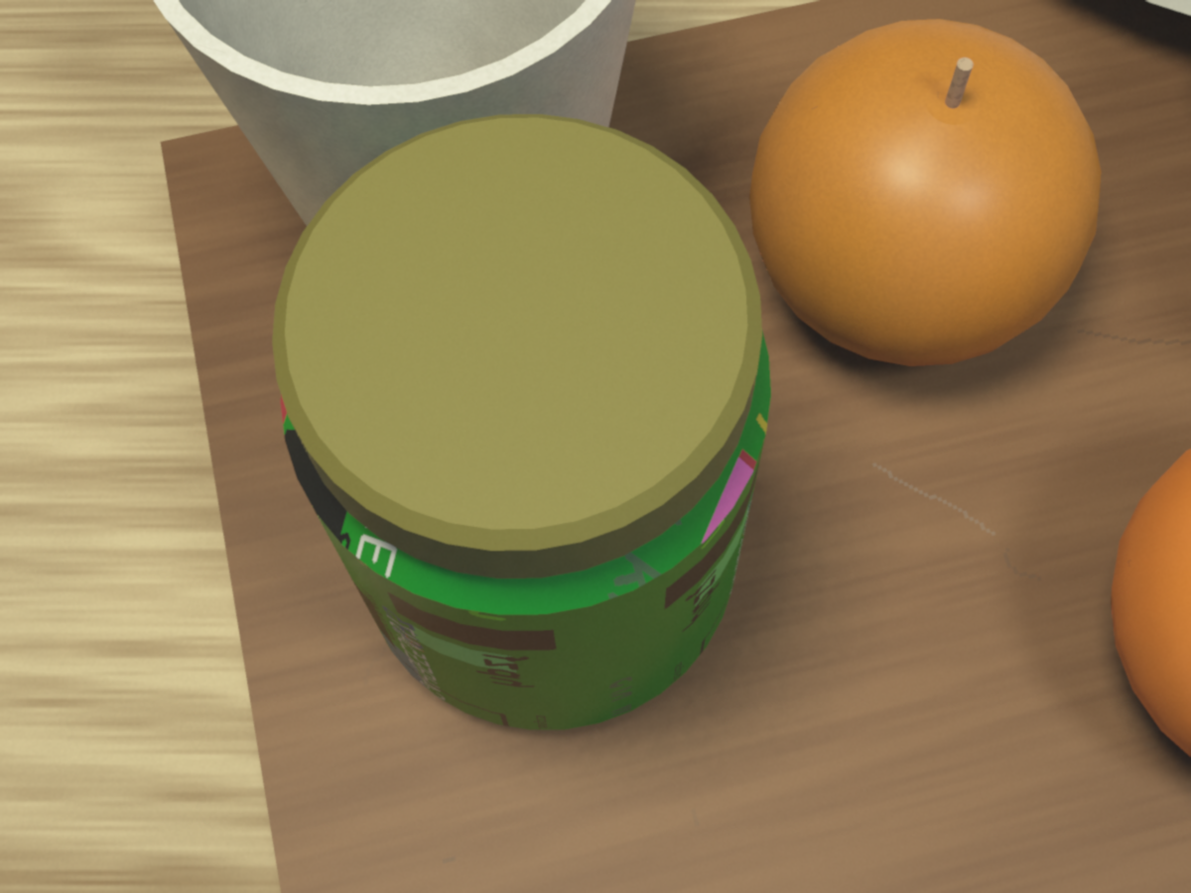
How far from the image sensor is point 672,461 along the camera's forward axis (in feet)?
0.60

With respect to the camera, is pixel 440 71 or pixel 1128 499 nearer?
pixel 1128 499

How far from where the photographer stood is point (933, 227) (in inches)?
9.77

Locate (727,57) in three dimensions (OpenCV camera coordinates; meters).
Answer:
(0.028, -0.083, 0.324)

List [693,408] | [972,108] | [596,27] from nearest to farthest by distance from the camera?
[693,408] < [596,27] < [972,108]

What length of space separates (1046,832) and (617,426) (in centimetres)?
12.6

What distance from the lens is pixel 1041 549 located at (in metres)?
0.28

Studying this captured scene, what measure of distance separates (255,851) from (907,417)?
0.14 m

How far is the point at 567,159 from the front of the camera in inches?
7.92

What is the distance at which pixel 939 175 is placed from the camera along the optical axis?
24.7 cm

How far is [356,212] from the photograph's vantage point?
19.9 centimetres

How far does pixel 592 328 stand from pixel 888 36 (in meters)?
0.10

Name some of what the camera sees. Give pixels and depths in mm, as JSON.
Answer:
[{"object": "jar", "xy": [528, 410], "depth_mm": 187}]

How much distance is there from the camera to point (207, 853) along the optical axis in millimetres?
263

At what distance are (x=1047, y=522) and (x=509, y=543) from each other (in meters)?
0.14

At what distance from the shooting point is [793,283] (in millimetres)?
268

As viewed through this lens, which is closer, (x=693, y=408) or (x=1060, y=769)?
(x=693, y=408)

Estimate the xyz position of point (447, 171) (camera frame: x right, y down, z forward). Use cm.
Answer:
(-2.0, -3.6, 20.1)
